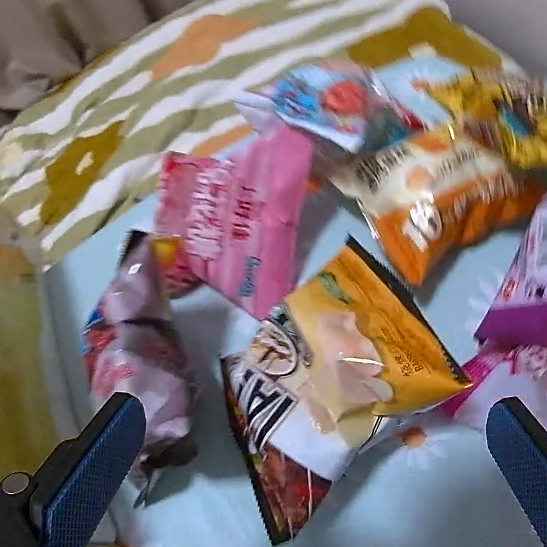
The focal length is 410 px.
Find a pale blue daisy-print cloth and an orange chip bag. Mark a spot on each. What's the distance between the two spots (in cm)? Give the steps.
Pale blue daisy-print cloth: pixel (420, 540), depth ~ 17.1 cm
Orange chip bag: pixel (435, 191), depth ~ 21.2 cm
Difference in the image plane ~ 18.1 cm
Depth difference = 21.2 - 17.1 = 4.1 cm
Straight-line distance = sqrt(difference in the image plane**2 + depth difference**2) = sqrt(18.1**2 + 4.1**2) = 18.6 cm
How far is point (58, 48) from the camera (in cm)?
92.9
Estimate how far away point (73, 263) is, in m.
0.32
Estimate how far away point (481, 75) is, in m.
0.22
